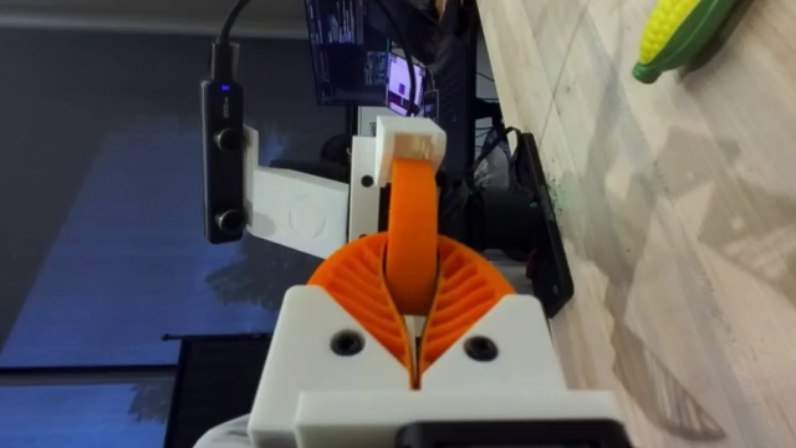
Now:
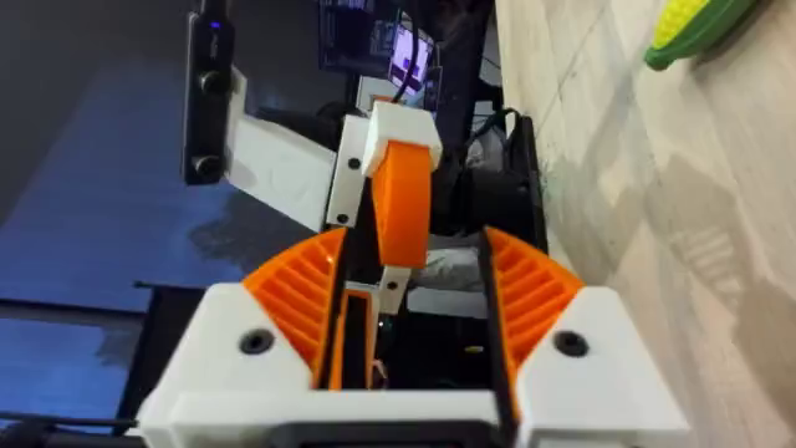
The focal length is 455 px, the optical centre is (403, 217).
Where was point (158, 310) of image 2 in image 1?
[188, 361]
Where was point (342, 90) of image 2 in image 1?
[343, 123]
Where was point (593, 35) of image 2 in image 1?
[581, 51]
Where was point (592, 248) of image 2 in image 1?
[610, 256]
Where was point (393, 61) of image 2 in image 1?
[389, 88]
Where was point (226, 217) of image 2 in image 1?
[244, 259]
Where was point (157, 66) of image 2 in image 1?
[162, 122]
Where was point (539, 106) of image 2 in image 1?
[537, 121]
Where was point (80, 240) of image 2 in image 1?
[105, 300]
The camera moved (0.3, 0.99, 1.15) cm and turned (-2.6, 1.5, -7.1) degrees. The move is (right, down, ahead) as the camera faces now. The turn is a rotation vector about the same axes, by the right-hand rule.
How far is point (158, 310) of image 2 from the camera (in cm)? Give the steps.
In image 1: (188, 361)
Lens distortion: small
With the camera's turn undone = (188, 361) rotated by (2.6, -1.5, 7.1) degrees = (161, 312)
Disparity in x = 161 - 158 = 3 px, too small to triangulate
Depth: about 152.2 cm
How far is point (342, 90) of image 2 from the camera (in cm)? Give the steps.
In image 1: (343, 123)
Lens distortion: small
With the camera's turn undone = (343, 123) rotated by (2.6, -1.5, 7.1) degrees = (344, 93)
Disparity in y = 93 - 90 = 3 px, too small to triangulate
Depth: about 235.5 cm
